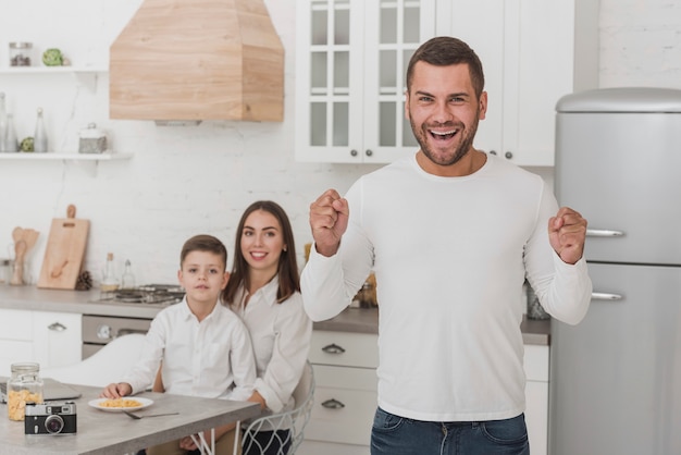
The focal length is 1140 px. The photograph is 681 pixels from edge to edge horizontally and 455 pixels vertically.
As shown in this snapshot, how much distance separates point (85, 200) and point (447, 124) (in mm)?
3541

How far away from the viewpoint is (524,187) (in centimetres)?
246

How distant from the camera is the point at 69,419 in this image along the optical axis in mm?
2904

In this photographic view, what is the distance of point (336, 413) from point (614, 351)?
1.09 m

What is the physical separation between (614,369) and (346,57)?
164 cm

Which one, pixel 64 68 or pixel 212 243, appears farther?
pixel 64 68

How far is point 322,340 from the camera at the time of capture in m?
4.45

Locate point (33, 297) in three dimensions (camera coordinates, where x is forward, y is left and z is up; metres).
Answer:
(5.04, 1.35, -0.31)

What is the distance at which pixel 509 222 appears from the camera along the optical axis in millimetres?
2404

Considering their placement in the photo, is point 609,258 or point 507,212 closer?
point 507,212

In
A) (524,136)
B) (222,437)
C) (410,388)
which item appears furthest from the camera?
(524,136)

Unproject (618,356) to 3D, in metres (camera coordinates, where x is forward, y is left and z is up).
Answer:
(4.05, -0.98, -0.46)

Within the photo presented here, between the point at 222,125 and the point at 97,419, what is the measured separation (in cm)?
241

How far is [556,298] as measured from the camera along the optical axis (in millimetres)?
2385

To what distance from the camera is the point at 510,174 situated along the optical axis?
8.09 feet

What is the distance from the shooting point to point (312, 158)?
4.73 meters

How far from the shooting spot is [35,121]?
18.4 feet

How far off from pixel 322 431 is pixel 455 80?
2.40 metres

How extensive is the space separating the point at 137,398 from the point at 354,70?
1860mm

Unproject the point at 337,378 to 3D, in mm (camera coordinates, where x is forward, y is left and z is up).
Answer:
(4426, 11, -582)

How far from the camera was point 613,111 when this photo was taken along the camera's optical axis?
4000 mm

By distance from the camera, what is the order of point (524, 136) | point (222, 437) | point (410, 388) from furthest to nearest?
point (524, 136) > point (222, 437) > point (410, 388)

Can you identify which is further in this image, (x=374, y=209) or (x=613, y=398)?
(x=613, y=398)
